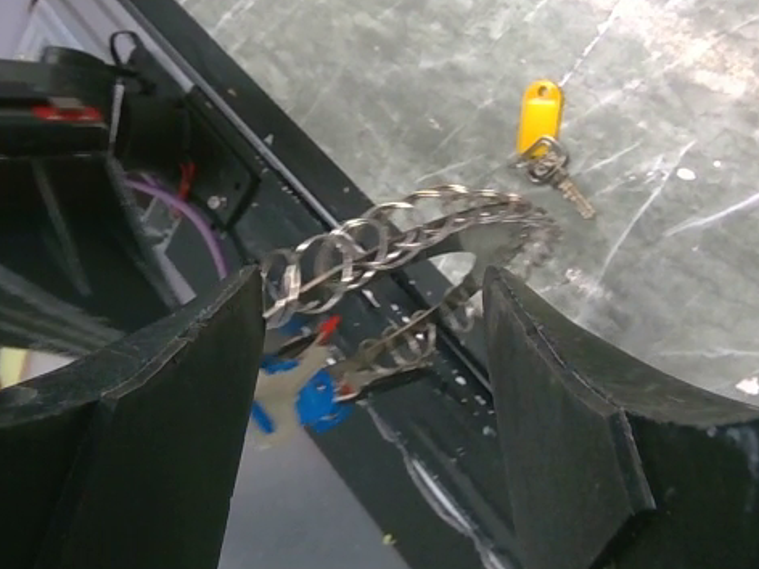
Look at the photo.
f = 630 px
[request] fingertips to the yellow-tagged key at (544, 98) under 10 centimeters? Write 1 for yes and 0 for no.
[reply] 0
